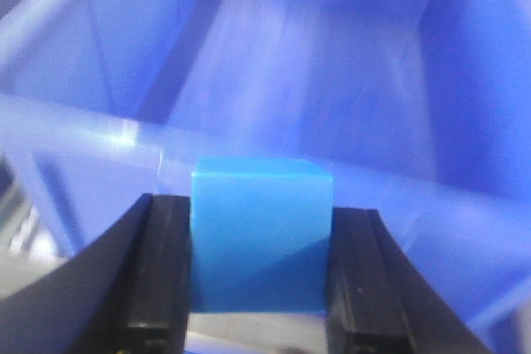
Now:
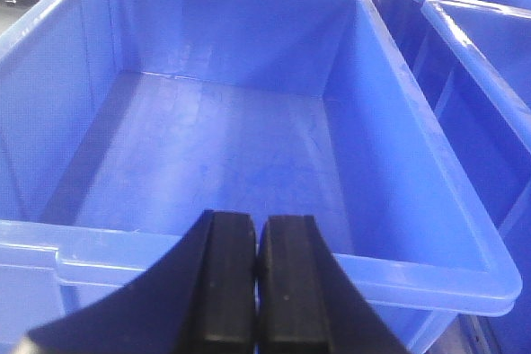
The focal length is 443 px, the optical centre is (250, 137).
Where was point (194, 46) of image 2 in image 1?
out of view
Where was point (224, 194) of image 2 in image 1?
[305, 119]
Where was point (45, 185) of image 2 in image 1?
[134, 94]
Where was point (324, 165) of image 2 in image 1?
[414, 99]
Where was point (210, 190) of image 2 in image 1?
[291, 115]
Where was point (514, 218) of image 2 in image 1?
out of view
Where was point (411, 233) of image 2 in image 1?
[518, 176]
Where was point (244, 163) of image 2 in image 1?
[328, 90]
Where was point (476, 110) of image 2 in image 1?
out of view
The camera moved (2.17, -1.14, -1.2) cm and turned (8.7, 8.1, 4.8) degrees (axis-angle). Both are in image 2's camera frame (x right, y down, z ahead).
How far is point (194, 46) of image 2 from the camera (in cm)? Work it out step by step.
Same point in image 1: out of view, so can't triangulate
Estimated depth: about 63.9 cm
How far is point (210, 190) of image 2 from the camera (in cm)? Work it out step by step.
Same point in image 1: (291, 115)
Lens distortion: small
With the camera's turn undone = (291, 115) rotated by (-8.7, -8.1, -4.8) degrees = (229, 182)
Parallax in x = 229 - 210 = 19 px
Pixels from centre = 229 - 250 = -21 px
Depth = (focal length * move right - pixels from centre * move ahead) / parallax = (443 * 2.17 - (-21) * (-1.2)) / 19 = (961.31 - 25.2) / 19 = 936.11 / 19 = 49.3 cm
